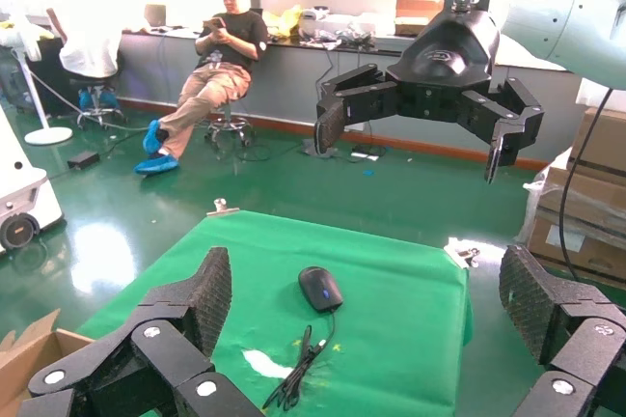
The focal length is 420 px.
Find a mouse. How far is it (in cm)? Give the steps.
Location: (319, 289)
Opposite edges: (306, 297), (335, 280)
Size in pixels = sqrt((335 - 306)^2 + (297 - 280)^2) = 34 px
Real size ≈ 6.3 cm
Depth = focal length * real size / size in pixels = 420 * 6.3 / 34 = 77.8 cm
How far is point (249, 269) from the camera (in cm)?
82.5
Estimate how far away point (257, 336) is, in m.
0.686
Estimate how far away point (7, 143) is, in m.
1.594
